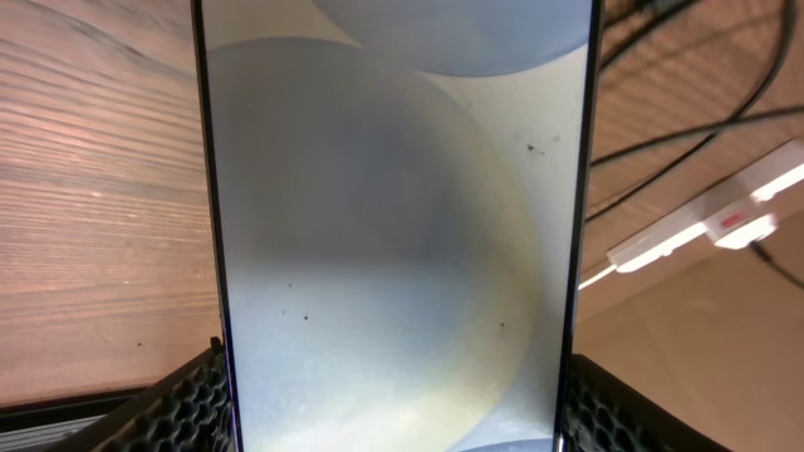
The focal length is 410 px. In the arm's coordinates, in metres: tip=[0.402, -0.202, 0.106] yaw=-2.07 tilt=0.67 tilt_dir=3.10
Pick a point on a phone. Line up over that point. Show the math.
Phone: pixel (397, 108)
Going straight down, the gripper lands at: (398, 371)
Gap right in the image: about 0.012 m
Gap up in the image: about 0.044 m
Image right, in the arm's axes = (cos(yaw), sin(yaw)) = (cos(-2.07), sin(-2.07)) = (-0.479, -0.878)
Image up, in the arm's axes = (-sin(yaw), cos(yaw)) = (0.878, -0.479)
Move = gap right * image right + gap up * image up = 0.012 * (-0.479, -0.878) + 0.044 * (0.878, -0.479) = (0.033, -0.032) m
Target = tip + move = (0.402, -0.202) + (0.033, -0.032) = (0.435, -0.234) m
Length of the move = sqrt(0.033^2 + (-0.032)^2) = 0.046 m
Lined up to begin with (within 0.02 m)? 0.046 >= 0.02, so no
